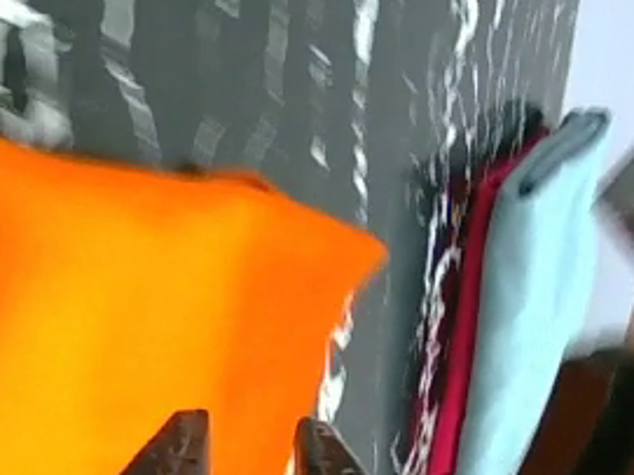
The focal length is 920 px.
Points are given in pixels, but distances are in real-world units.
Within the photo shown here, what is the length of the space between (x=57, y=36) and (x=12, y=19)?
0.014m

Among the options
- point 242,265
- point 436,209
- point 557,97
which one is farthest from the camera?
point 557,97

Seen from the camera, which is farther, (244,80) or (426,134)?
(426,134)

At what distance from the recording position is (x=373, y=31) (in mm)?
359

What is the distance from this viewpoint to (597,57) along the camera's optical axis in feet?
2.427

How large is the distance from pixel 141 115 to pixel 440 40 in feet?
0.744

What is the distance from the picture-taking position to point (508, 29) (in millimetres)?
528

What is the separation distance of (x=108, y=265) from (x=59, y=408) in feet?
0.105

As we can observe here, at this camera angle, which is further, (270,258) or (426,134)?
(426,134)

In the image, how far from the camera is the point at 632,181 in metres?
0.240

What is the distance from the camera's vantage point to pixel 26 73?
196mm

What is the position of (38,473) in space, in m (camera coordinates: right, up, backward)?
(-0.059, -0.050, -0.188)

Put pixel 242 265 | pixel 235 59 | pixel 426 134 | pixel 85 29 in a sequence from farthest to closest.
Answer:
1. pixel 426 134
2. pixel 235 59
3. pixel 242 265
4. pixel 85 29

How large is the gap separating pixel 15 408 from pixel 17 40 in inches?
3.03

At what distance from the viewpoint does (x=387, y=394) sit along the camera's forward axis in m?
0.474

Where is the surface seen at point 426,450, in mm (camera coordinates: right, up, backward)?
(70, -136, -578)

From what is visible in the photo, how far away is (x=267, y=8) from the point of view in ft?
0.930

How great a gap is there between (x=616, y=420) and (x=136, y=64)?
16.0 cm

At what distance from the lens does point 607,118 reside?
2.213ft

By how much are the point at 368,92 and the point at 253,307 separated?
13.6 centimetres

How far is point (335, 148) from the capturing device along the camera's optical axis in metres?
0.350

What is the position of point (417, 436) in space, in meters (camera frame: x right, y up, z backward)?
(0.061, -0.120, -0.548)
